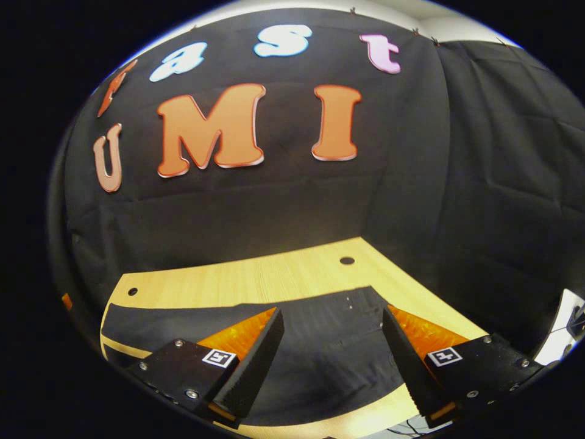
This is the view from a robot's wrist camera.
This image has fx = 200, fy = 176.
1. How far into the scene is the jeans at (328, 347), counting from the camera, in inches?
12.0
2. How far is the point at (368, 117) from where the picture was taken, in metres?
0.533
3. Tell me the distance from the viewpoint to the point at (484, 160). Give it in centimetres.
45.7
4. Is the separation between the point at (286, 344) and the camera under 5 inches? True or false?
false
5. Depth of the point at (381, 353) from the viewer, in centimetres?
26.3
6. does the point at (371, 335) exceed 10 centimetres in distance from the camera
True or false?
true
